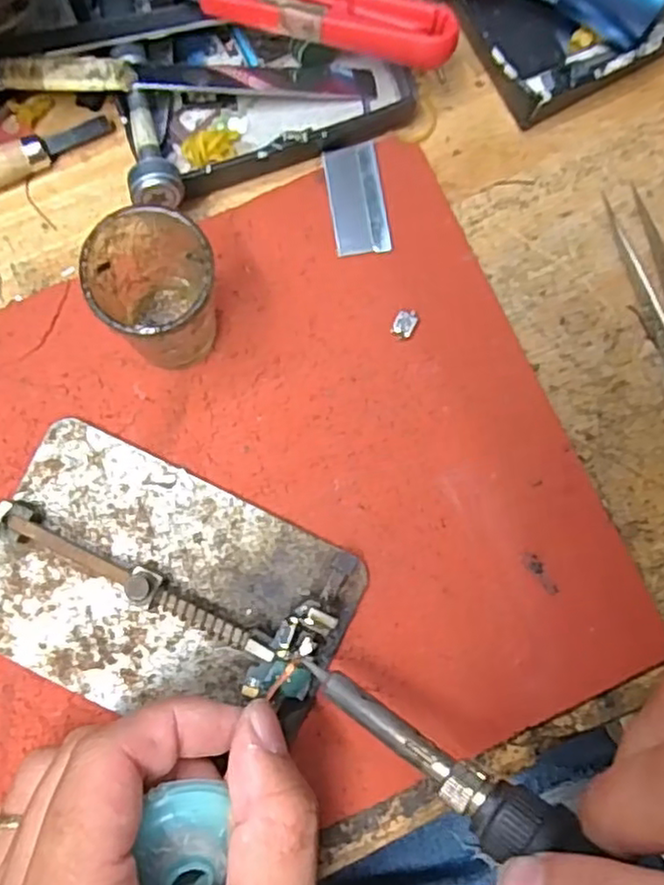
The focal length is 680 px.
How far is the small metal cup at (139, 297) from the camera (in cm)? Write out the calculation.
Opposite edges: (153, 206), (154, 365)
Real size: about 4.9 cm
Size in the image = sqrt((154 - 153)^2 + (365 - 206)^2) = 159 px
Depth = focal length * real size / size in the image = 680 * 4.9 / 159 = 21.0 cm
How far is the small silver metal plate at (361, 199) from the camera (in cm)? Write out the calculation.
Opposite edges: (347, 148), (365, 254)
Real size: about 3.7 cm
Size in the image = sqrt((365 - 347)^2 + (254 - 148)^2) = 108 px
Depth = focal length * real size / size in the image = 680 * 3.7 / 108 = 23.3 cm
